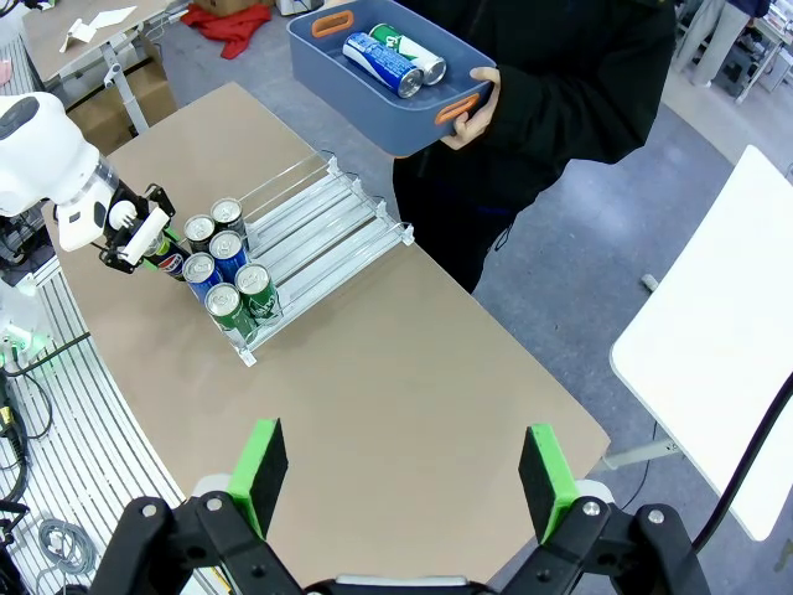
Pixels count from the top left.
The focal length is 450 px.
- With pixel x growing to the right, is the x of the green can at (254,284) minus the x of the blue can at (392,68) negative or positive?
- Negative
- If the picture were rotated 90 degrees to the left, would the green can at (254,284) sit above or below the blue can at (392,68)?
- Below
